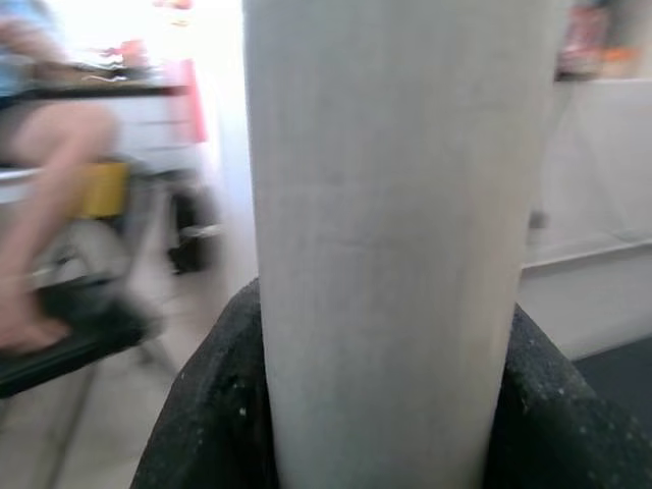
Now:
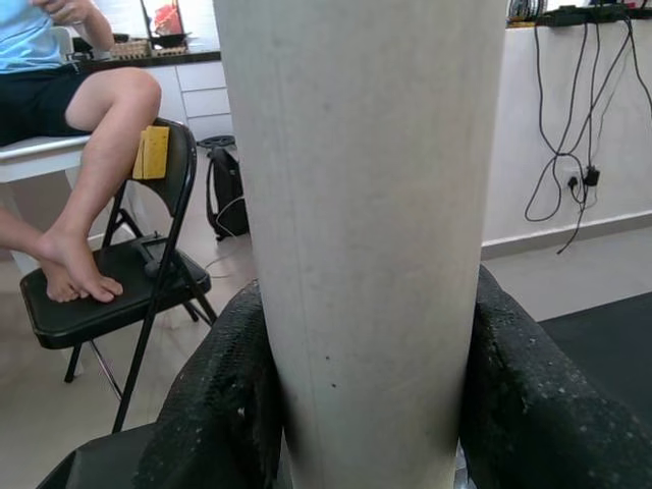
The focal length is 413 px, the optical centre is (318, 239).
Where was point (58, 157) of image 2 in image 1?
[3, 189]
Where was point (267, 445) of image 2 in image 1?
on the gripper
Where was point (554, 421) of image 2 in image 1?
on the gripper
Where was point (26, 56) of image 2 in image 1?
out of view
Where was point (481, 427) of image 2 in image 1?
on the gripper
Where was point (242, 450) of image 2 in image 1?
on the gripper
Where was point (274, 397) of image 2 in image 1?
on the gripper
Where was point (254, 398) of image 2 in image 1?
on the gripper
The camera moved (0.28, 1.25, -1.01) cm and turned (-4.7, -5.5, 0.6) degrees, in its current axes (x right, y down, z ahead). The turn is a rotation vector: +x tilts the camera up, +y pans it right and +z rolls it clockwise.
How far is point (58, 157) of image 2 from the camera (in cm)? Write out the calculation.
Match in image 1: (3, 189)
Lens distortion: small
With the camera's turn undone = (3, 189) rotated by (4.7, 5.5, -0.6) degrees = (58, 162)
Shift in y = 162 - 157 = 5 px, too small to triangulate
Depth ≈ 98.7 cm
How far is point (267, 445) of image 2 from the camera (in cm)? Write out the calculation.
Match in image 1: it moves with the camera, so can't triangulate
Depth ≈ 6.7 cm
